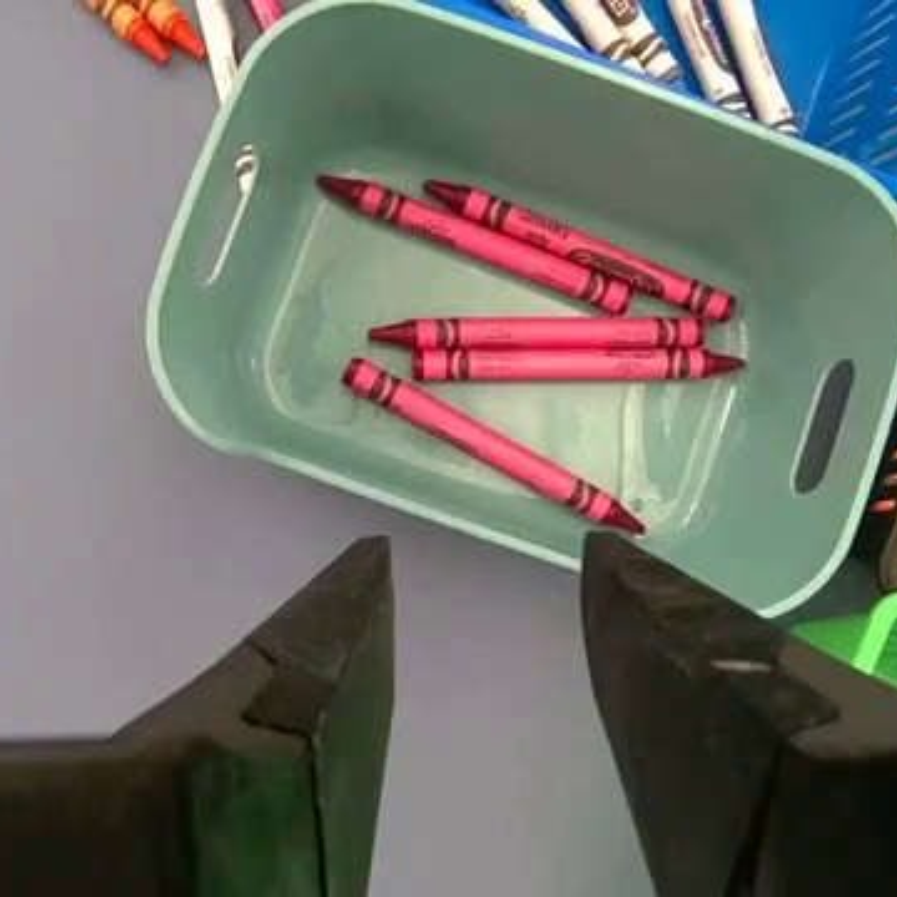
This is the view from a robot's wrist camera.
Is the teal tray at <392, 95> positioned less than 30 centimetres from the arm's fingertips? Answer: yep
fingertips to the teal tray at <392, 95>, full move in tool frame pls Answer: 1.6 centimetres left / 6.7 centimetres up / 12.3 centimetres forward
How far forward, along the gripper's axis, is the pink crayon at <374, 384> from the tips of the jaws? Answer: 11.3 centimetres
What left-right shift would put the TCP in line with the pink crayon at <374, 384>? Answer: 2.1 centimetres left
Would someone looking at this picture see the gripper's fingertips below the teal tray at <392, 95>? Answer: yep
